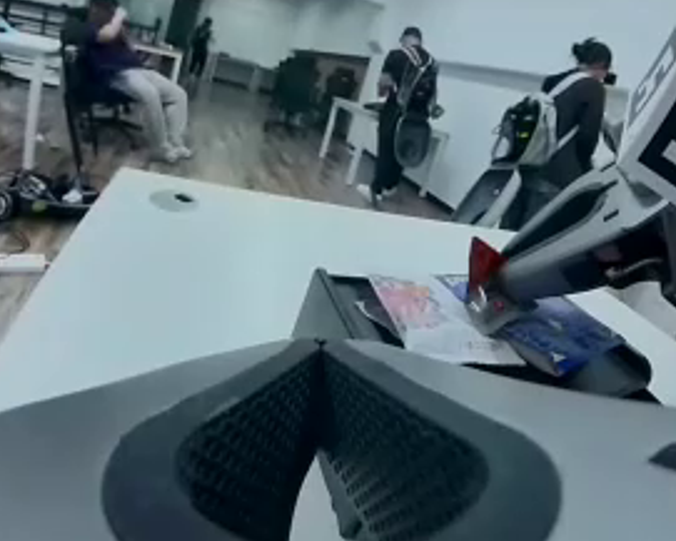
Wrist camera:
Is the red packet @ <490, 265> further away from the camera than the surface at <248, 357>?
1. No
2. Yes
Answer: 2
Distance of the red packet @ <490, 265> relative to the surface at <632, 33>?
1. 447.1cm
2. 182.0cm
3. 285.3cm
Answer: 3
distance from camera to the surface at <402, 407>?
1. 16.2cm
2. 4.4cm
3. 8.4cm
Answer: 3
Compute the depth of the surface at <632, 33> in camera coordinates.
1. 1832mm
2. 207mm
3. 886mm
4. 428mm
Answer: 1
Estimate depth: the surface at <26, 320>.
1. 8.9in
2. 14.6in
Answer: 1
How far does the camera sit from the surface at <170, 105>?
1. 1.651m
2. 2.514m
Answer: 2
